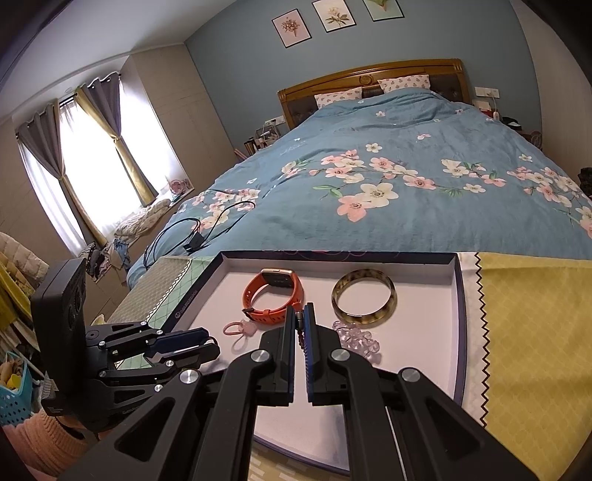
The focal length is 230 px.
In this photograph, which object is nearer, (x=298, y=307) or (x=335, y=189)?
(x=298, y=307)

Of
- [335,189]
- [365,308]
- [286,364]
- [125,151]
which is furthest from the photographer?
[125,151]

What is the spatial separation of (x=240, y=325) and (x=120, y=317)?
321 millimetres

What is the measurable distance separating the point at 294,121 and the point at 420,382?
2.432 m

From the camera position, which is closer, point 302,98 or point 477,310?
point 477,310

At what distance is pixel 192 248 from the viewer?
70.2 cm

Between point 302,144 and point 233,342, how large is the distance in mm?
966

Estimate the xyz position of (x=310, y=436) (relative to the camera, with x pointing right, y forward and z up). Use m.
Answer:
(0.010, 0.130, -0.134)

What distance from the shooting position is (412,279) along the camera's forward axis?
0.203 meters

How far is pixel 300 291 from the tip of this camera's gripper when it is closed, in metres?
0.105

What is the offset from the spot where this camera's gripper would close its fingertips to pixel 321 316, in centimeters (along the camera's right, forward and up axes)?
(2.2, 8.5, -2.2)

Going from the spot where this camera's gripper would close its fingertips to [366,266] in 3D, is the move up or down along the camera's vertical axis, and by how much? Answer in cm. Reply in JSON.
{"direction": "up", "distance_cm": 2.6}

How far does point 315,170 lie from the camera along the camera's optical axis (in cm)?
62.7

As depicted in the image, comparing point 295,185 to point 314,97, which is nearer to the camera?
point 295,185

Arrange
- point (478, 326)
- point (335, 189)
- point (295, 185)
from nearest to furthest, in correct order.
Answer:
point (478, 326), point (335, 189), point (295, 185)

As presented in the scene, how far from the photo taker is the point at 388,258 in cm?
21.0

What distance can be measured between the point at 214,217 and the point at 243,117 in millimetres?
2181

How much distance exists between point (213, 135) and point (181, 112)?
0.546 metres

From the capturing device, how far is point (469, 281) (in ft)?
0.569

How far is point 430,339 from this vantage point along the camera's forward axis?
6.10 inches

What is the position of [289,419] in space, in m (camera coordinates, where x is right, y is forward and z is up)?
(-0.007, 0.146, -0.128)

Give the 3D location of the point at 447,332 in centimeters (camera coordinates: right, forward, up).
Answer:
(12.5, 15.2, -6.4)

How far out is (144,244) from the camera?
1.811 meters

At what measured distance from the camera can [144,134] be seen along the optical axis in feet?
6.176

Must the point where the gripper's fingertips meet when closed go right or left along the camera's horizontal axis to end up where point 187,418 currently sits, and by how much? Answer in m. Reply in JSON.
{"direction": "left", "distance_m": 0.033}

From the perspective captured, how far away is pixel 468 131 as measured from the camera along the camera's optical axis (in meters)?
0.699

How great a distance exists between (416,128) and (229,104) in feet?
7.612
